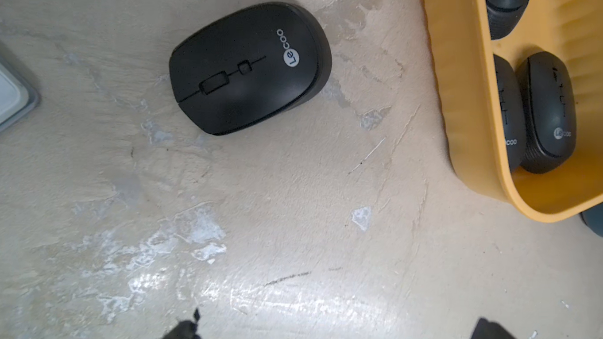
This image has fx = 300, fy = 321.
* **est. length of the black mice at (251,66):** 9.3 centimeters
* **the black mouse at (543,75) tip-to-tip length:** 9.5 centimeters
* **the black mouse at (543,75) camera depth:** 24.8 centimeters
